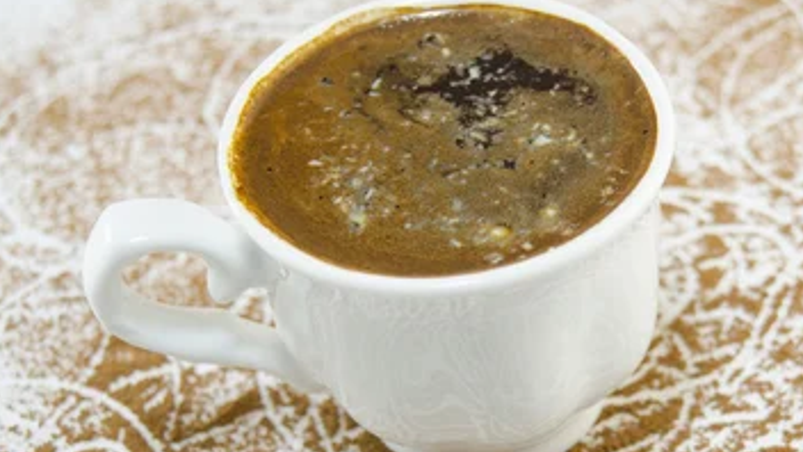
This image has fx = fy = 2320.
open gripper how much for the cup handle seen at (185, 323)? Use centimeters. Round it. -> 2 cm
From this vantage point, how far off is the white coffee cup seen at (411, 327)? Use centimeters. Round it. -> 31 cm
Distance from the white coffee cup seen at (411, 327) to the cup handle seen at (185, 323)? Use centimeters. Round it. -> 4 cm
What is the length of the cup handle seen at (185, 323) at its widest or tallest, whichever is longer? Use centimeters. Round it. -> 4 cm
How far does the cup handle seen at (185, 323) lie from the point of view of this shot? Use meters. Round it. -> 0.34 m
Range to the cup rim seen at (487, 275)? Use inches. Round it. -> 12 in
